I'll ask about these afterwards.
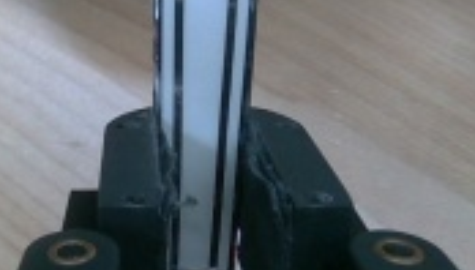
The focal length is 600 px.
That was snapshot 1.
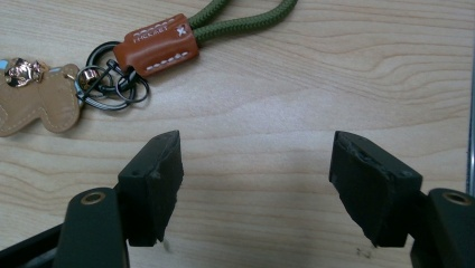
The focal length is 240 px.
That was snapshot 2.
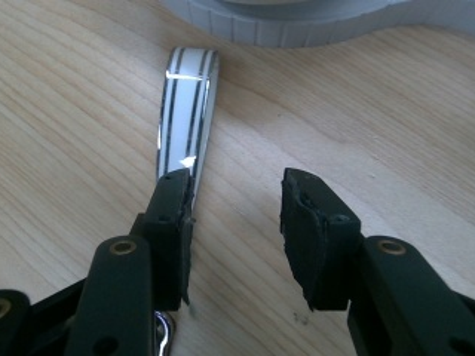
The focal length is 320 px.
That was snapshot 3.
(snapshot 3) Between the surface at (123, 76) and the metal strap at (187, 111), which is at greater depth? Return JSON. {"result": "surface at (123, 76)"}
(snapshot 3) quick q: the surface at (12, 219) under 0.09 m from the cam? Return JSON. {"result": false}
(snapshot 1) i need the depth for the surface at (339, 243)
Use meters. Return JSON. {"result_m": 0.079}
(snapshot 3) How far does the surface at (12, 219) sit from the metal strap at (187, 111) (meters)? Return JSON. {"result_m": 0.091}
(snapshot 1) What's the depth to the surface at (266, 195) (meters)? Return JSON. {"result_m": 0.083}
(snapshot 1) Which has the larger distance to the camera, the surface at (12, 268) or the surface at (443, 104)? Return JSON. {"result": "surface at (443, 104)"}
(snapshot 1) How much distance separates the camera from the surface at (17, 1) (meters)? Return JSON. {"result_m": 0.178}
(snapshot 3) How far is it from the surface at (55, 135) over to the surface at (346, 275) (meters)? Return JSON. {"result_m": 0.129}
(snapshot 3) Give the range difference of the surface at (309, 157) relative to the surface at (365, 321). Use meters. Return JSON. {"result_m": 0.063}
